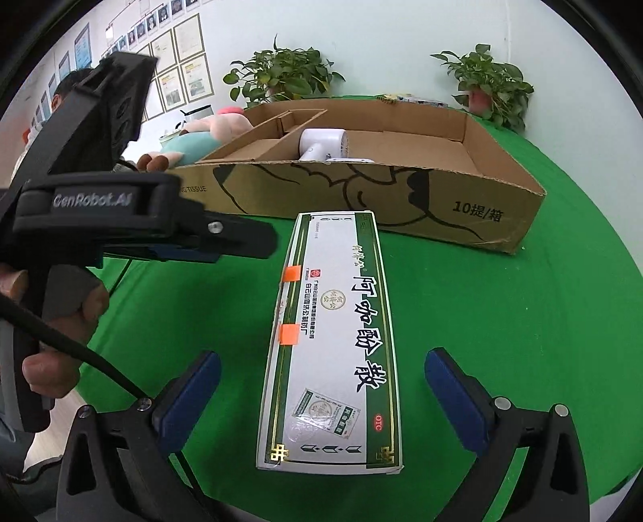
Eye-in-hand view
The point at (x=144, y=357) is at a depth of 15.5 centimeters.
The image puts the point at (x=428, y=122) at a depth of 38.6 centimeters.
The distance from the camera to the point at (x=328, y=233) comes out to 17.4 centimeters.
Of the point at (x=392, y=402) and the point at (x=218, y=148), the shallower in depth is the point at (x=392, y=402).
Given the point at (x=330, y=446) and the point at (x=309, y=101), the farther one from the lens is the point at (x=309, y=101).
